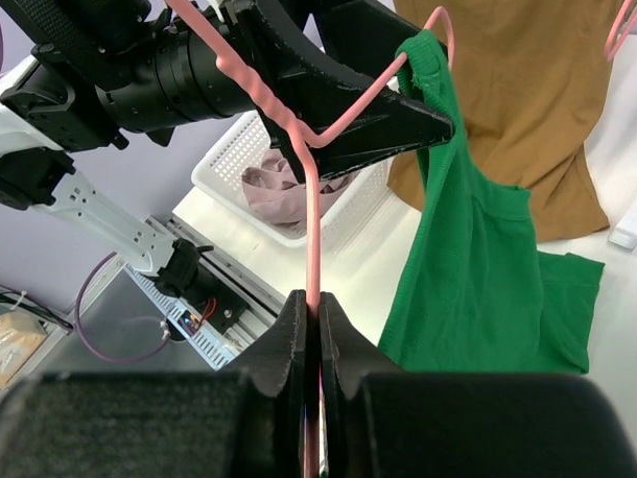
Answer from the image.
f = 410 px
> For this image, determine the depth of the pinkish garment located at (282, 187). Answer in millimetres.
Approx. 753 millimetres
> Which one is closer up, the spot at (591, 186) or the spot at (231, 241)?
The spot at (591, 186)
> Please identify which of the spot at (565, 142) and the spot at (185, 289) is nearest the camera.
The spot at (565, 142)
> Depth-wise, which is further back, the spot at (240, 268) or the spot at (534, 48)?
The spot at (240, 268)
